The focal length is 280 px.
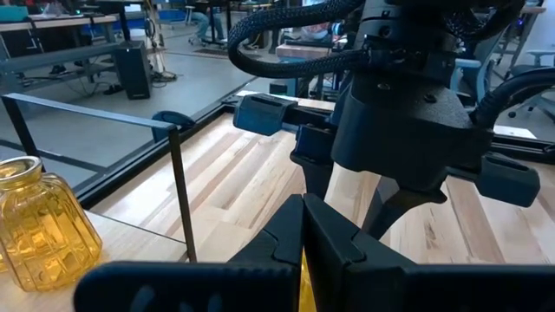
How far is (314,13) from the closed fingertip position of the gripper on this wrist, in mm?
104

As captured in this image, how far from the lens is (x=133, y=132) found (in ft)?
8.63

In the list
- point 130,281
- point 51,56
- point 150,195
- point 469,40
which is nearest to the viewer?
point 130,281

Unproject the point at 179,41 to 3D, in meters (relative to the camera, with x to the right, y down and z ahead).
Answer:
(-1.966, -2.302, 5.477)

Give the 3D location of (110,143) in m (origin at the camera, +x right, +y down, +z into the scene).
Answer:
(-1.471, -0.131, 2.432)

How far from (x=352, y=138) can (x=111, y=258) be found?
0.27 metres

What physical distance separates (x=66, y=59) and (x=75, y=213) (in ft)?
12.47

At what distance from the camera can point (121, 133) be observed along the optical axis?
8.549 ft

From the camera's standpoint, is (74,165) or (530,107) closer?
(74,165)

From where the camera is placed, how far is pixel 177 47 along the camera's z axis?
5.42 metres

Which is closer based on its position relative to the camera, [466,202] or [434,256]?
[434,256]

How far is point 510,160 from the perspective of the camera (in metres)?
0.16

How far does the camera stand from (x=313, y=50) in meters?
1.58

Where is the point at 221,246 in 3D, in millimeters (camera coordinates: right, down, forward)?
(-72, 109, 348)

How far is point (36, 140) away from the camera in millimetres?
2422

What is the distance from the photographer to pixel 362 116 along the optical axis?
129mm

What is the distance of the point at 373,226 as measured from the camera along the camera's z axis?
196 mm

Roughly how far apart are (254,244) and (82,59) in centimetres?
413.0

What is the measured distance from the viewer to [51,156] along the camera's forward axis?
2196 mm

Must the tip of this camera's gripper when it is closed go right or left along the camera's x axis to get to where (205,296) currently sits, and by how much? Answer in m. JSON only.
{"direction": "left", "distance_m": 0.019}

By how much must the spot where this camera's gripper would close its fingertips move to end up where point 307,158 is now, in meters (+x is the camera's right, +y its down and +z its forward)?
(0.008, -0.019, 0.072)

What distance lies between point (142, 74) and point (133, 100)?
1.114ft

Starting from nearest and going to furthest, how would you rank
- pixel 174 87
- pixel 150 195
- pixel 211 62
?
pixel 150 195 < pixel 174 87 < pixel 211 62

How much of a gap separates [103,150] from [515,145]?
2.62 m

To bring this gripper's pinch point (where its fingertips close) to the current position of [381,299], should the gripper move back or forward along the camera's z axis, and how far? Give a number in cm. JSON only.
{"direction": "back", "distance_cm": 6.5}

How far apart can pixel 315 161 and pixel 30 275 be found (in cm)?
25.2

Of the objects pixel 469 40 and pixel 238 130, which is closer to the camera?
pixel 469 40
